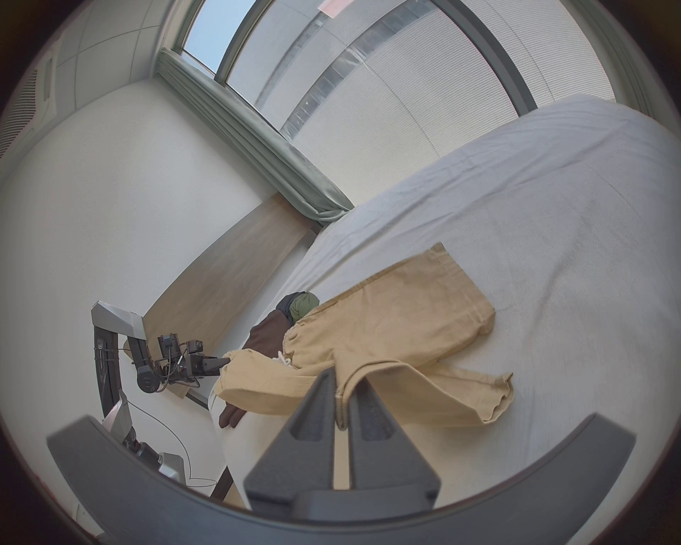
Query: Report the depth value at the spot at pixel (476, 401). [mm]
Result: ~144 millimeters.
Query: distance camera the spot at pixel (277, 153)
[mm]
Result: ~1117 millimeters.
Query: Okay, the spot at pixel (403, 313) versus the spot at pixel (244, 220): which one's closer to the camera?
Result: The spot at pixel (403, 313).
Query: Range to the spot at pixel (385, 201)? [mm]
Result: ~881 millimeters.
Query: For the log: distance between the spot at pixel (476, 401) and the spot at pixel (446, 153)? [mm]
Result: ~1259 millimeters.
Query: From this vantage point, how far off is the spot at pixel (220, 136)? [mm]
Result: ~1143 millimeters.
